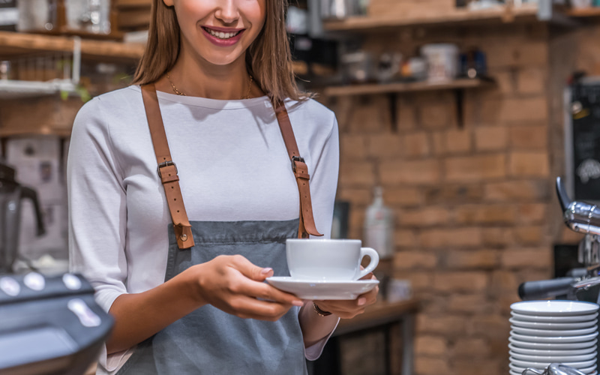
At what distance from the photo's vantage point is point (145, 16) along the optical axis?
3150mm

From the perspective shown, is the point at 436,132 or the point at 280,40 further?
the point at 436,132

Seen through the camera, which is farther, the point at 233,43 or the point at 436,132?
the point at 436,132

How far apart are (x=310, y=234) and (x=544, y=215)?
2366 millimetres

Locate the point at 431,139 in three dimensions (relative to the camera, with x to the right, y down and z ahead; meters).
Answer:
(0.65, -0.24, 3.49)

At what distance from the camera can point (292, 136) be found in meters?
1.21

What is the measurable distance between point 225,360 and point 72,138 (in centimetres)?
41

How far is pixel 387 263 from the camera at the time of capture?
3.54m

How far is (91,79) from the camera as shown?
113 inches

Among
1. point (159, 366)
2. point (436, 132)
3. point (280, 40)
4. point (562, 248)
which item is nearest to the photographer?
point (159, 366)

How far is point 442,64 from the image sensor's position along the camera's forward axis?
3.21 metres

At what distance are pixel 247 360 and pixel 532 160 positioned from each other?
8.27 feet

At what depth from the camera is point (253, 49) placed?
1.27 metres

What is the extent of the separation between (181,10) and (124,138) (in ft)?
0.71

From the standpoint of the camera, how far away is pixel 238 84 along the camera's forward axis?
1.24 metres

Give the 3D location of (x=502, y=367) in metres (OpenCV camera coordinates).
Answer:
(0.94, 0.83, 3.27)

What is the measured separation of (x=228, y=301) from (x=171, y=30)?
0.53 metres

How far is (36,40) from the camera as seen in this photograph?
8.14 ft

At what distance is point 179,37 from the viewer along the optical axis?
47.3 inches

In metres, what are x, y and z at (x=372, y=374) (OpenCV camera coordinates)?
(0.33, 0.87, 3.27)

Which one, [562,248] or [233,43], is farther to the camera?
[562,248]

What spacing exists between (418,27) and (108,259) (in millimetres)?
2628

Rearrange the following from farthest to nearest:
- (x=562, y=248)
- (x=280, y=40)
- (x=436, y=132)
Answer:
(x=436, y=132) > (x=562, y=248) > (x=280, y=40)
